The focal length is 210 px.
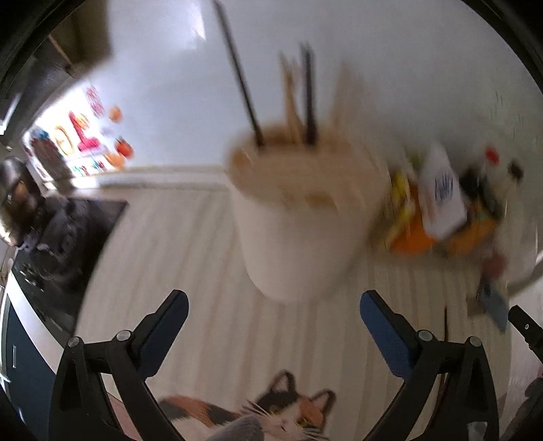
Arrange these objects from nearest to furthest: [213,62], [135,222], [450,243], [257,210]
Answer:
[257,210]
[213,62]
[450,243]
[135,222]

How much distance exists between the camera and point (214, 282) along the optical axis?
308 millimetres

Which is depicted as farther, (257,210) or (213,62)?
(213,62)

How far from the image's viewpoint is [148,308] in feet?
0.915

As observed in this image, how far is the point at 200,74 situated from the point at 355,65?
21.9 cm

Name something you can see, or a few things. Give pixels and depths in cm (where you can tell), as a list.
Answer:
- loose stick [446,322]
- black stove [64,237]
- cat-print mat [282,407]: 20.2 cm
- cream utensil holder [302,224]: 14.1 cm

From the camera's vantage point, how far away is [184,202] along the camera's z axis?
15.91 inches

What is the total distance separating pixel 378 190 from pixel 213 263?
26.9 cm

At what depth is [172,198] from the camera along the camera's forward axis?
41.1 centimetres

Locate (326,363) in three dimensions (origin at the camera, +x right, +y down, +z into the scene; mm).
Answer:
(72, 185, 237)

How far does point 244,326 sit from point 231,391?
0.100 m

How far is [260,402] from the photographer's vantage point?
0.207 meters

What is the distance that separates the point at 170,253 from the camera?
1.104 ft

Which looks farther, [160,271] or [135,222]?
[135,222]

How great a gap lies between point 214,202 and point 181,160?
116mm

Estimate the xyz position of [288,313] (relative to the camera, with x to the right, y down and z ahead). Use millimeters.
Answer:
(21, 120, 281)

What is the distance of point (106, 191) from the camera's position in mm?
444

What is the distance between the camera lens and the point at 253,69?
22.2 centimetres
